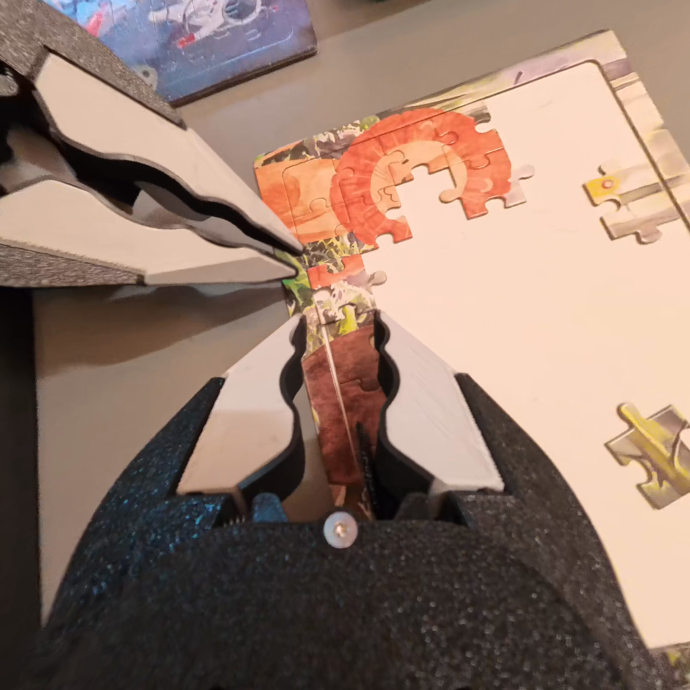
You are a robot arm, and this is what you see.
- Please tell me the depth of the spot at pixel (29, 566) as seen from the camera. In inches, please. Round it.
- That's 6 in.
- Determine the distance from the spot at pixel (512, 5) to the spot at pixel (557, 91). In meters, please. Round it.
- My estimate is 0.07 m.
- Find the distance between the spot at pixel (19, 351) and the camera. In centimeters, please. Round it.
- Its depth is about 18 cm.
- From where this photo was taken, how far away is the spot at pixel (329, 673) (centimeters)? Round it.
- Around 4 cm.
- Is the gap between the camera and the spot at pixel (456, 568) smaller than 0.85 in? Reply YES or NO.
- NO
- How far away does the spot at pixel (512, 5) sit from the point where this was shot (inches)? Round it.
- It's roughly 7 in from the lens.
